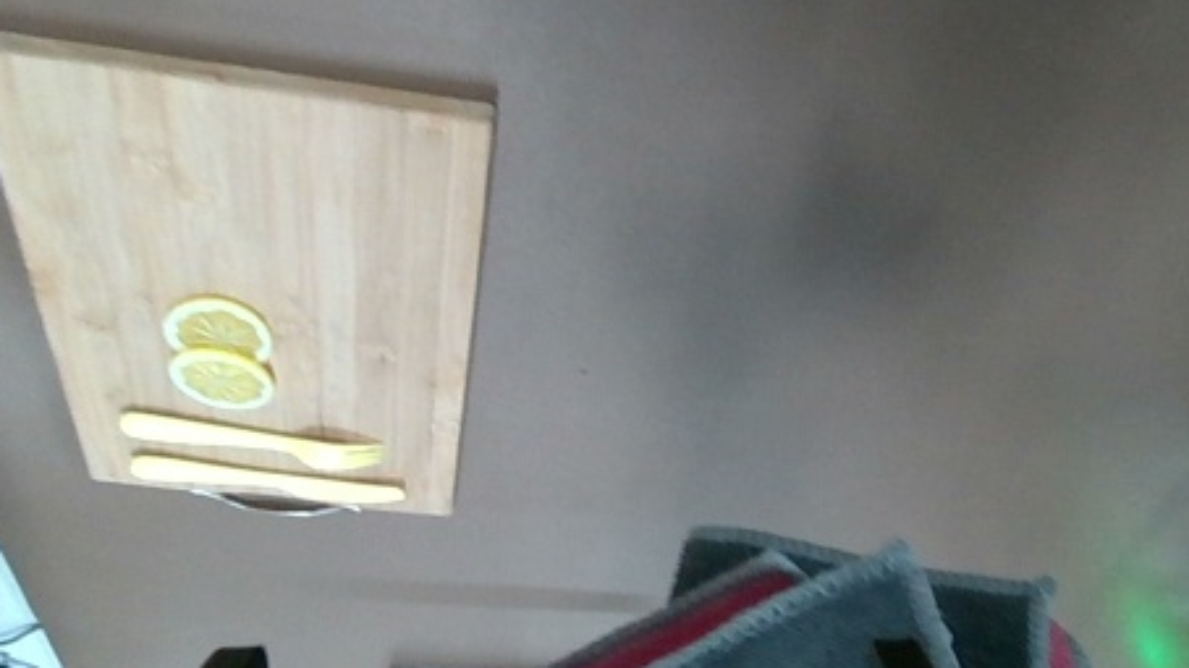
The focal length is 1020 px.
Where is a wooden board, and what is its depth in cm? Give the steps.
Location: (323, 203)
Opposite edges: (23, 254), (471, 302)
Size in the image = √((471 − 23)² + (302 − 254)²) = 451 px
True size ≈ 23.8 cm
Distance from the camera = focal length × true size ÷ size in the image = 1020 × 23.8 ÷ 451 = 53.8 cm
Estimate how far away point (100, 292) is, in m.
0.553
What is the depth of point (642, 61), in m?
0.474
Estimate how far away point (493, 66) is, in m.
0.475
